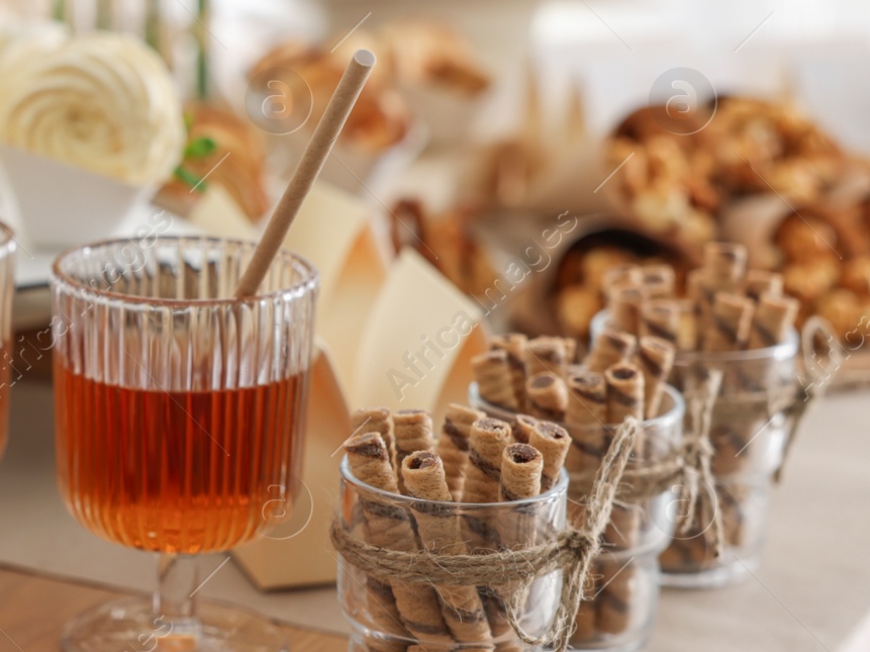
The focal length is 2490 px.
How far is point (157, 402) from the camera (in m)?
0.772
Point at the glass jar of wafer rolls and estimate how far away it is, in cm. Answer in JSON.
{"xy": [445, 627], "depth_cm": 73.3}
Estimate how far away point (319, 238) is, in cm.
99.5
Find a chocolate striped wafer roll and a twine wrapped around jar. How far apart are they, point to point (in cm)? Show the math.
Chocolate striped wafer roll: pixel (412, 604), depth: about 73.4 cm
Twine wrapped around jar: pixel (515, 565), depth: about 72.2 cm
Offset in the image plane: about 3.1 cm
Depth offset = 73.4 - 72.2 = 1.2 cm
Distance = sqrt(offset in the image plane^2 + depth offset^2) = sqrt(3.1^2 + 1.2^2) = 3.3 cm
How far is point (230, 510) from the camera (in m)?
0.787
